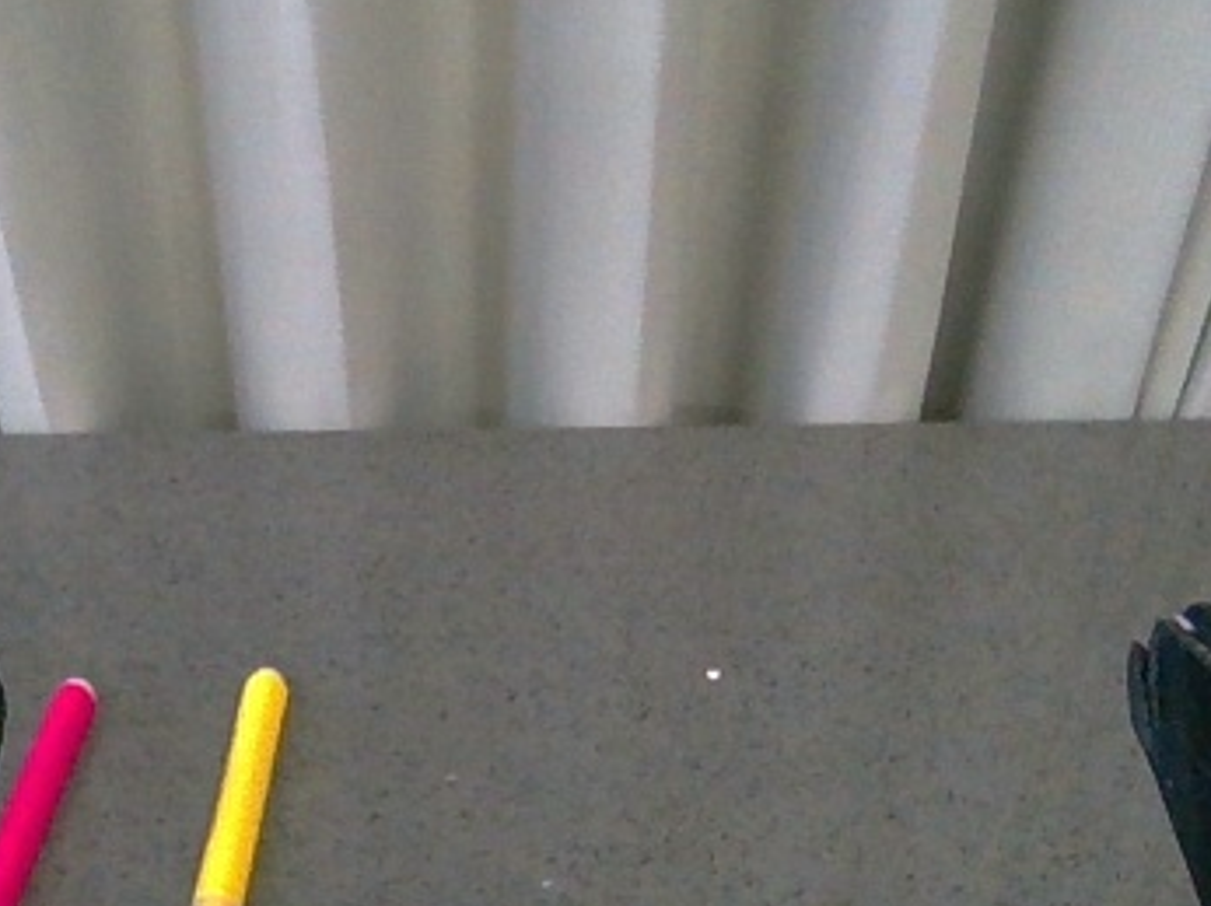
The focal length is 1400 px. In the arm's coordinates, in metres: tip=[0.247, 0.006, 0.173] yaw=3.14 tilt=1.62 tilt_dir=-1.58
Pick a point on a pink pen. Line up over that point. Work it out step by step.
Pink pen: pixel (8, 858)
Spot straight below the gripper: below the image
Gap right in the image ~ -0.147 m
Gap up in the image ~ 0.229 m
Image right, in the arm's axes = (cos(yaw), sin(yaw)) = (cos(3.14), sin(3.14)) = (-1.000, 0.002)
Image up, in the arm's axes = (-sin(yaw), cos(yaw)) = (-0.002, -1.000)
Move = gap right * image right + gap up * image up = -0.147 * (-1.000, 0.002) + 0.229 * (-0.002, -1.000) = (0.147, -0.229) m
Goal = tip + move = (0.247, 0.006) + (0.147, -0.229) = (0.394, -0.223) m
Length of the move = sqrt(0.147**2 + (-0.229)**2) = 0.272 m
Lined up before moving (within 0.02 m)? 0.272 >= 0.02, so no
